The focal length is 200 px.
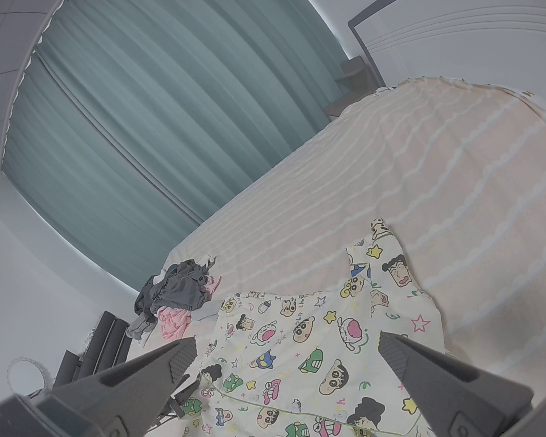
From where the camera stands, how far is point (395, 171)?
0.424m

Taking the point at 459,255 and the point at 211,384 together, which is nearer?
the point at 459,255

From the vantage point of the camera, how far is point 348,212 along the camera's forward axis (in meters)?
0.473

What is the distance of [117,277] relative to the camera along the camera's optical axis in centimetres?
209.7

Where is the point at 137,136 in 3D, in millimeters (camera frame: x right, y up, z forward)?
(-1045, 653, 1309)

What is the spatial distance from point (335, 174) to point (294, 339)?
1.748ft

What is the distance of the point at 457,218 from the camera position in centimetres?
24.8

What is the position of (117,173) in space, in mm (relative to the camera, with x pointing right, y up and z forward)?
(-1338, 420, 1424)

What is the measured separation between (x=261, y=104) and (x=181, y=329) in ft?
4.532

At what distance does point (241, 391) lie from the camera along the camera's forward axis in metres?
0.285

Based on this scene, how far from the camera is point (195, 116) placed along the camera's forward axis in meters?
1.282

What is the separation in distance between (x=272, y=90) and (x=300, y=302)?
4.432 feet

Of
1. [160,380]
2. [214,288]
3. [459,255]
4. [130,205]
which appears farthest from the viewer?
[130,205]

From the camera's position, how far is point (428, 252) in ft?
0.865

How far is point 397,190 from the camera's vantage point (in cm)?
39.3

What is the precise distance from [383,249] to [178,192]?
1.640 m

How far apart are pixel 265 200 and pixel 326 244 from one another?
0.512m

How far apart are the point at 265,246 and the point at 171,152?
1239 millimetres

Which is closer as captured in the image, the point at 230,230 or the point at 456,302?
the point at 456,302

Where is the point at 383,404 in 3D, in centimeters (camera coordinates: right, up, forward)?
(12.9, -21.3, 14.5)

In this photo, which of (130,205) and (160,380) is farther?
(130,205)

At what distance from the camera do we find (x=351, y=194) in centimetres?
51.0

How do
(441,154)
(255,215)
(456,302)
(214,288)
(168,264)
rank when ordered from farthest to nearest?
(168,264) → (255,215) → (214,288) → (441,154) → (456,302)
